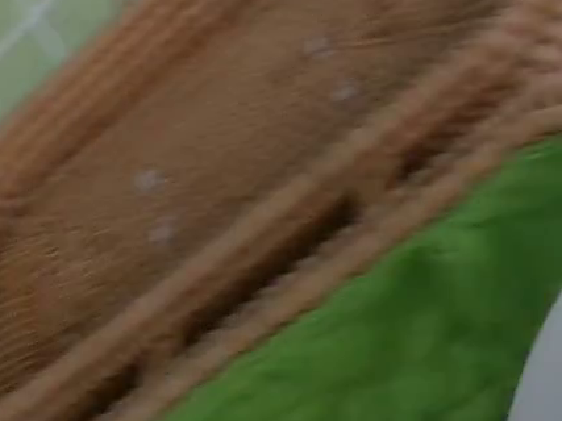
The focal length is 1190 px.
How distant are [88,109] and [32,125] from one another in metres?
0.02

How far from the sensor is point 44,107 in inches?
18.13

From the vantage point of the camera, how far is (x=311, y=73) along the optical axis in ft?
1.40

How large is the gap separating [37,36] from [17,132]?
83mm

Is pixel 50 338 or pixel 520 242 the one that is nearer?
pixel 520 242

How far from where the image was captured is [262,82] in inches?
17.14

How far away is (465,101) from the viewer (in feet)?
1.08

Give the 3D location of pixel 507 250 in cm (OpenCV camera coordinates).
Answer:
(5.5, 1.0, 29.0)

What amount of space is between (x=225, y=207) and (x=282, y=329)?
0.460 ft

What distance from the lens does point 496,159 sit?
26.4 cm

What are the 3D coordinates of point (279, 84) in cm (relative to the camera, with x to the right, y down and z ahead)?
(0.0, -4.5, 43.1)

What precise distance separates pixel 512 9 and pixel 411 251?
0.280ft

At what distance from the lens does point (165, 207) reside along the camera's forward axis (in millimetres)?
438

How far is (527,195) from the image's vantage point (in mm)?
270

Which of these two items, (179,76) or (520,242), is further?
(179,76)

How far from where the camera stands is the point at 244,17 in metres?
0.45

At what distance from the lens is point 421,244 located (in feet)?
0.93

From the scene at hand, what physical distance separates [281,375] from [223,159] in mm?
147

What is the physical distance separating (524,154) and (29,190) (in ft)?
0.84

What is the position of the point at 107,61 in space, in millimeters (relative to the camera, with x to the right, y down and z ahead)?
(-66, -56, 457)
